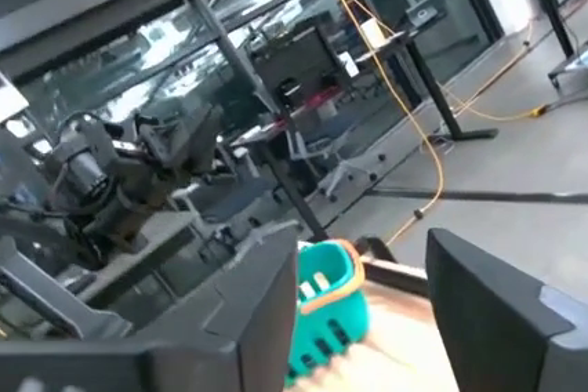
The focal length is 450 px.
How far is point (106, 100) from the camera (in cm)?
343.1
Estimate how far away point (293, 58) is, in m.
2.433
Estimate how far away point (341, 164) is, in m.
3.772
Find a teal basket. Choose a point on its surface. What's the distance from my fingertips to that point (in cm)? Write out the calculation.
Where the fingertips would meet: pixel (367, 247), depth ~ 10.9 cm
Teal basket: pixel (331, 327), depth ~ 57.0 cm
Ahead = object depth - fingertip depth = 57.0 - 10.9 = 46.1 cm
Right of the fingertips ~ 0.0 cm
Down from the fingertips ~ 18.1 cm
Distance = sqrt(ahead**2 + right**2 + down**2) = sqrt(46.1**2 + 0.0**2 + 18.1**2) = 49.5 cm
